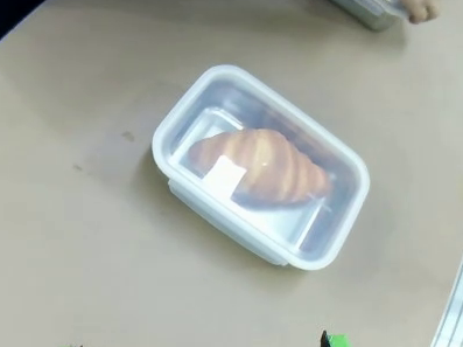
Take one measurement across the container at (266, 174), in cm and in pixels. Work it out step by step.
Physical size ≈ 19.3 cm
Edges: (174, 108), (348, 233)
Apparent size = √((348 - 174)² + (233 - 108)²) = 214 px
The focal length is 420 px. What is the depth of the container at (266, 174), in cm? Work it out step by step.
Depth = focal length × physical size / apparent size = 420 × 19.3 / 214 = 37.9 cm
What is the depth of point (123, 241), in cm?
38.4
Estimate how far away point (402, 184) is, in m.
0.468
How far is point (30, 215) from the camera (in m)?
0.371
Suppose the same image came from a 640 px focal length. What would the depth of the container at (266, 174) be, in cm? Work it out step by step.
Depth = focal length × physical size / apparent size = 640 × 19.3 / 214 = 57.7 cm
